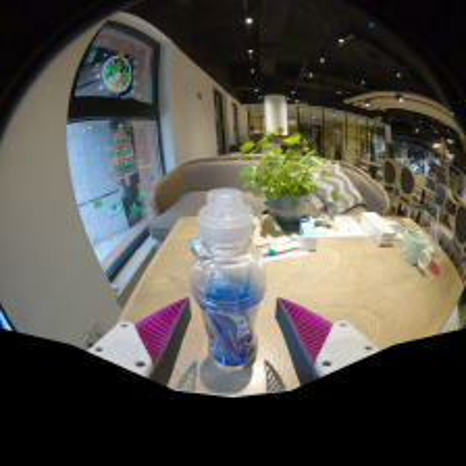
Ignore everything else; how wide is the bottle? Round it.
6 cm

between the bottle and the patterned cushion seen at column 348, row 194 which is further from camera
the patterned cushion

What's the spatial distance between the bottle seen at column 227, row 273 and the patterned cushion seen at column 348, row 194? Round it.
144 cm

